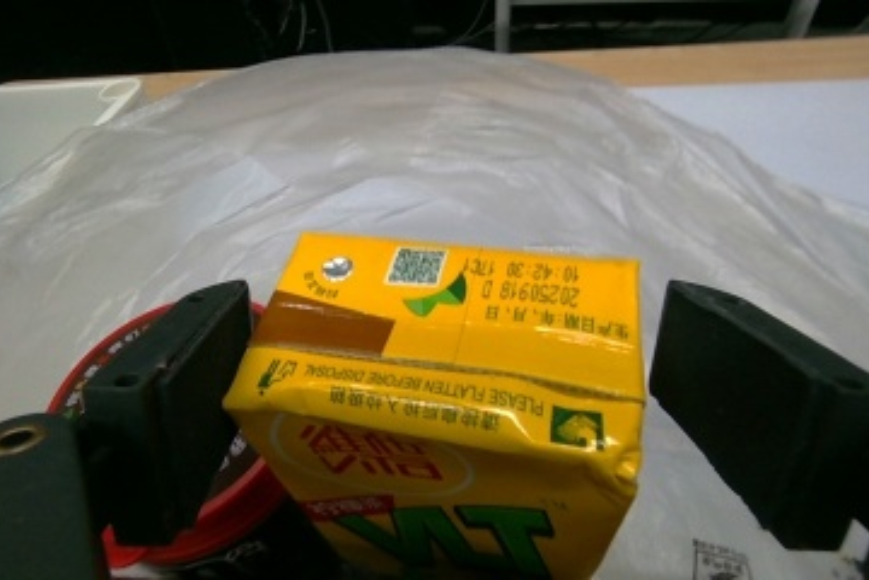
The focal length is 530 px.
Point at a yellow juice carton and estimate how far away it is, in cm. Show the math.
Pixel: (440, 399)
Edges: (231, 391), (639, 428)
Apparent span = sqrt((639 - 231)**2 + (428 - 391)**2) = 410 px
Physical span ~ 5.4 cm
Distance from the camera = focal length * physical span / apparent span = 530 * 5.4 / 410 = 7.0 cm
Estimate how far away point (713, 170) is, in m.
0.135
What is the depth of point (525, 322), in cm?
8.2
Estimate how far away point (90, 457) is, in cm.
6.1
